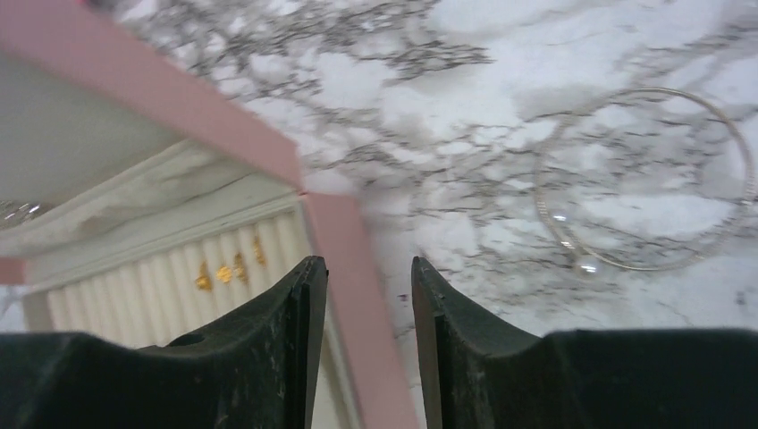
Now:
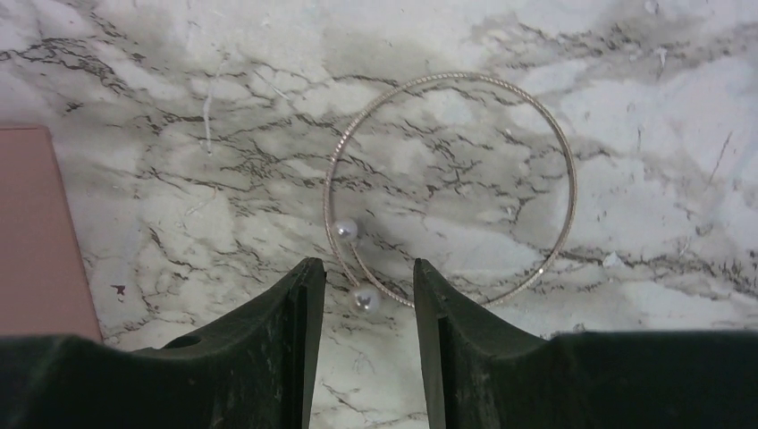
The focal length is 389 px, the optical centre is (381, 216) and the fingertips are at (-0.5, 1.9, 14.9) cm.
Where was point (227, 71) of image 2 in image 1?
[456, 137]
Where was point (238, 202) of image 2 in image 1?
[476, 217]
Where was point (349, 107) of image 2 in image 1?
[540, 136]
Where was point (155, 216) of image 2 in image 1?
[423, 240]
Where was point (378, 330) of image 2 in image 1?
[604, 296]
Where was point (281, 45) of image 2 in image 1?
[487, 112]
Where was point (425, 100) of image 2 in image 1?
[594, 116]
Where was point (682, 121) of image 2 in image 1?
out of view
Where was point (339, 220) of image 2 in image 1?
[552, 214]
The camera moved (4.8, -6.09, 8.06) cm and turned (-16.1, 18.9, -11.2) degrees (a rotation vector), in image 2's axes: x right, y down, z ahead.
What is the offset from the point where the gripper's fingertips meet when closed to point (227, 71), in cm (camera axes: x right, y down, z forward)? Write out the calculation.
Same point in image 1: (456, 137)
Lens distortion: small
With the camera's turn undone = (456, 137) rotated by (16.1, -18.9, 11.2) degrees = (354, 20)
Disparity in x = 354 − 227 = 127 px
Pixels from centre = 354 − 381 = -27 px
Depth = (focal length × move right − pixels from centre × move ahead) / disparity = (389 × 4.8 − (-27) × 8.06) / 127 = (1867.2 − (-217.62)) / 127 = 2084.82 / 127 = 16.4 cm
Right of the camera = (x − centre x) × depth / focal length = (227 − 381) × 16.4 / 389 = -6.5 cm
Down from the camera = (y − centre y) × depth / focal length = (71 − 216) × 16.4 / 389 = -6.1 cm
From the fingertips = (right, down, depth) − fingertips = (-6.5, -6.1, 16.4) − (-0.5, 1.9, 14.9) = (-6.0, -8.0, 1.5) cm
Would closing now pinch that exact spot? no
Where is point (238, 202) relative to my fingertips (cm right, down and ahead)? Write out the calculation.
Same point in image 1: (476, 217)
Lens distortion: small
With the camera's turn undone = (476, 217) rotated by (16.1, -18.9, 11.2) degrees = (356, 112)
Disparity in x = 356 − 238 = 118 px
Pixels from centre = 356 − 381 = -25 px
Depth = (focal length × move right − pixels from centre × move ahead) / disparity = (389 × 4.8 − (-25) × 8.06) / 118 = (1867.2 − (-201.5)) / 118 = 2068.7 / 118 = 17.5 cm
Right of the camera = (x − centre x) × depth / focal length = (238 − 381) × 17.5 / 389 = -6.4 cm
Down from the camera = (y − centre y) × depth / focal length = (202 − 216) × 17.5 / 389 = -0.6 cm
From the fingertips = (right, down, depth) − fingertips = (-6.4, -0.6, 17.5) − (-0.5, 1.9, 14.9) = (-5.9, -2.5, 2.6) cm
Would closing now pinch that exact spot? no
